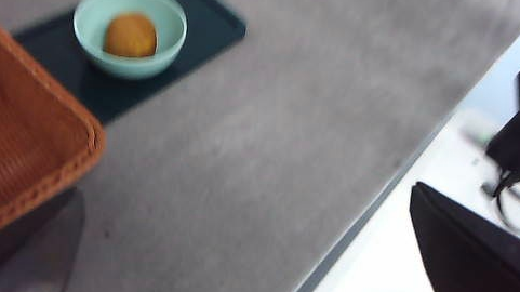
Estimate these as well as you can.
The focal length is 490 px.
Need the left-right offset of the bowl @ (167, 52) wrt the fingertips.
Left 9.1 cm.
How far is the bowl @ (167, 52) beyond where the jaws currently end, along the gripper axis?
Around 41.0 cm.
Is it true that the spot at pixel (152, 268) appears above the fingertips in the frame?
No.
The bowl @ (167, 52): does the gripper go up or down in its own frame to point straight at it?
Down.
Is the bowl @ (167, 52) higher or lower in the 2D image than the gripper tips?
Higher.
